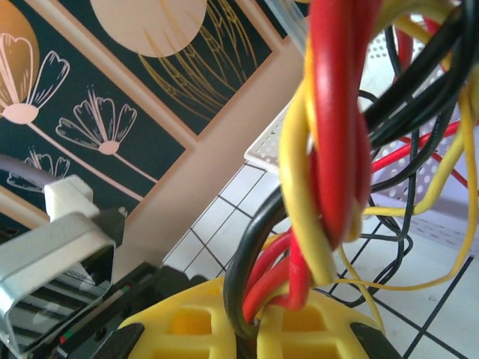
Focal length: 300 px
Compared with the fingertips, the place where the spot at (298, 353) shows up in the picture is lower.
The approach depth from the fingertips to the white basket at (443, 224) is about 12.8 cm.
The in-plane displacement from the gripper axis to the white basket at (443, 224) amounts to 16.1 cm right and 6.3 cm down.
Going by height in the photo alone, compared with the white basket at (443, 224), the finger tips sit lower.
